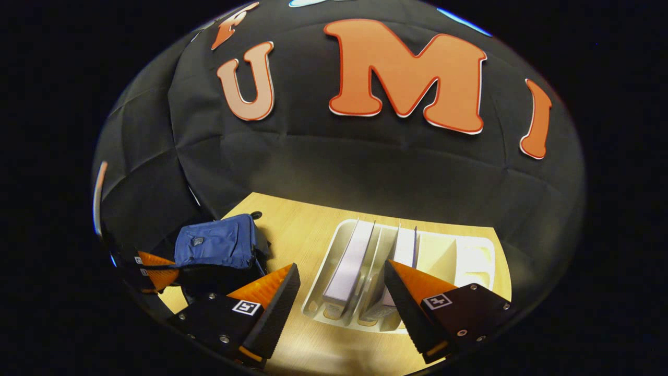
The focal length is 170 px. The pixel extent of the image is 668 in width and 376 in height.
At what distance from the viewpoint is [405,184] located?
0.469 m

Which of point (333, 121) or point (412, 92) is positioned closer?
point (412, 92)

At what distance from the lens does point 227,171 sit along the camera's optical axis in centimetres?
71.0

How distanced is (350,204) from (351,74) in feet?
1.590

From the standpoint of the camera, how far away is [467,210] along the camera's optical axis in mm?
439

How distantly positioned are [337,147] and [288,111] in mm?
192

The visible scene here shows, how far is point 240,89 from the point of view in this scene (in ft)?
1.312

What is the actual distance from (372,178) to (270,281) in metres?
0.448

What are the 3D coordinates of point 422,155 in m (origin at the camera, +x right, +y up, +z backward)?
(0.227, 0.109, -0.382)

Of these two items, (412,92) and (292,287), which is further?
(412,92)

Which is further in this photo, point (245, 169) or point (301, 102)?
point (245, 169)

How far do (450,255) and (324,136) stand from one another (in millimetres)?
463

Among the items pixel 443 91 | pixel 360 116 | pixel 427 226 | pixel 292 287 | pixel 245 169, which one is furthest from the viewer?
pixel 245 169

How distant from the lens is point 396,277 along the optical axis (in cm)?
11.6

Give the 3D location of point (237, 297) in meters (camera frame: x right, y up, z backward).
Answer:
(-0.065, -0.080, -0.076)

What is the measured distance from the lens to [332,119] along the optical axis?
0.400m

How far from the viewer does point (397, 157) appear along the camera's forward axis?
16.45 inches

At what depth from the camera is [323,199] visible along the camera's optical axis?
0.651 metres

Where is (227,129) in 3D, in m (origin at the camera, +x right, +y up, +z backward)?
(-0.453, 0.300, -0.554)

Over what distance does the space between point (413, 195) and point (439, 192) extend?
8.7 cm

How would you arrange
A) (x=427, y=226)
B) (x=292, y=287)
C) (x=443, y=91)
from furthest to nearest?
(x=427, y=226), (x=443, y=91), (x=292, y=287)

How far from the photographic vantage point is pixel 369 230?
0.253m
